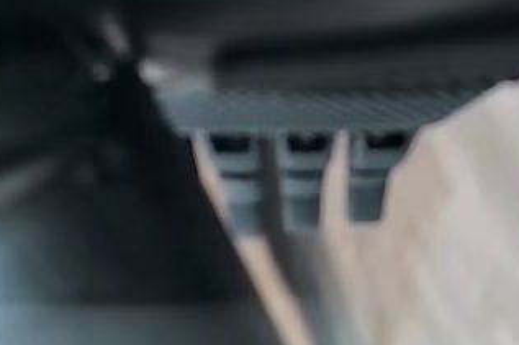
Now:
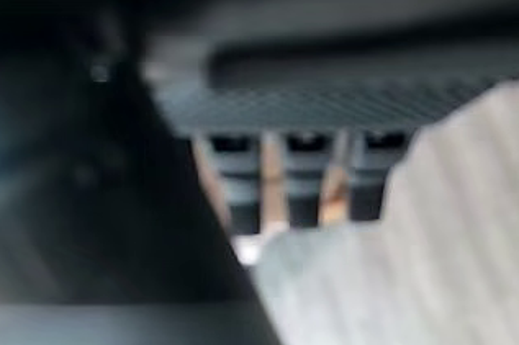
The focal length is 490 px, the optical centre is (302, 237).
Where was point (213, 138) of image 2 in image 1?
on the gripper
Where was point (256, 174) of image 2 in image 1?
on the gripper
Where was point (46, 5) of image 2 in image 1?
on the gripper
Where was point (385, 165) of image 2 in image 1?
on the gripper
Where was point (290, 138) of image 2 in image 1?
on the gripper
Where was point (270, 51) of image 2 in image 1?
on the gripper
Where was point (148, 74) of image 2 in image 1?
on the gripper
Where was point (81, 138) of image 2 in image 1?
on the gripper
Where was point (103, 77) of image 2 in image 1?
on the gripper
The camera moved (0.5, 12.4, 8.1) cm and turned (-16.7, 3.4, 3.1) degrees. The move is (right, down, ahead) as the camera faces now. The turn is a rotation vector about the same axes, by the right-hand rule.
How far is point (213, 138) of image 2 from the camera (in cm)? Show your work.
Match in image 1: it moves with the camera, so can't triangulate
Depth by eye ≈ 10.7 cm
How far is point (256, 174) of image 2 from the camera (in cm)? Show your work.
Match in image 1: it moves with the camera, so can't triangulate
Depth by eye ≈ 12.0 cm
